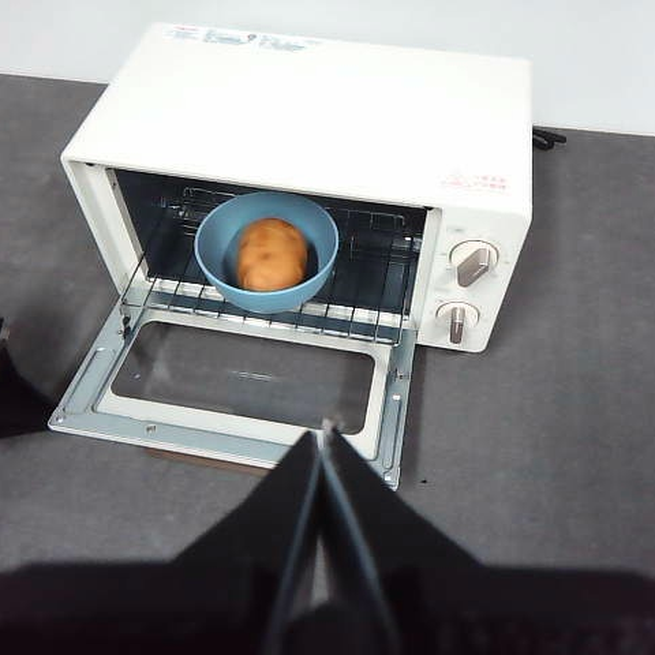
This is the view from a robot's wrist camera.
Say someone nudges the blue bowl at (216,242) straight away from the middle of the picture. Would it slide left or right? left
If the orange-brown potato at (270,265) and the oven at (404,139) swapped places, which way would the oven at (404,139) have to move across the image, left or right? left
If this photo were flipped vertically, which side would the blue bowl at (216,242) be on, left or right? left
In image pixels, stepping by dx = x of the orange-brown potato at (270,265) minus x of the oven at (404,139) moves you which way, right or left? left
